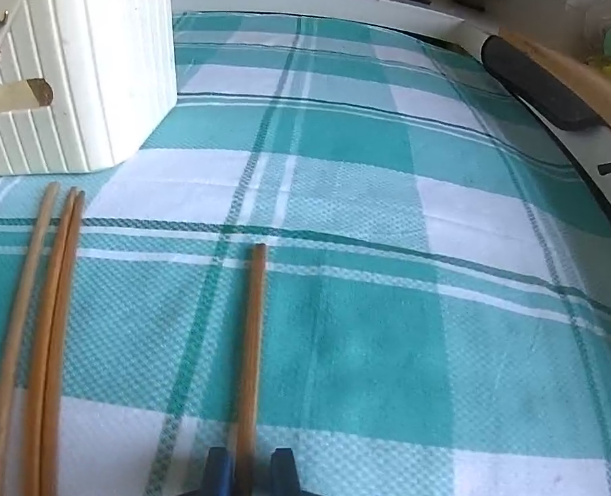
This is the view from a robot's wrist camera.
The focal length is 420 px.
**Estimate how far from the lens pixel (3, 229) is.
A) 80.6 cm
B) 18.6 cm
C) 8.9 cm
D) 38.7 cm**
B)

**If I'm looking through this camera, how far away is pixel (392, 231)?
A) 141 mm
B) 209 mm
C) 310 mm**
B)

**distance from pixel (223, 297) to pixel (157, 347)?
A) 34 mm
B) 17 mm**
A)

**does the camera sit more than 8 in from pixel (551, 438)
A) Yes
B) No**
B)

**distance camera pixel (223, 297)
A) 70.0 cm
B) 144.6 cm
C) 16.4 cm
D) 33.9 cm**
C)

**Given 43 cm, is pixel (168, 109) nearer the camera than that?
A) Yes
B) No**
A)

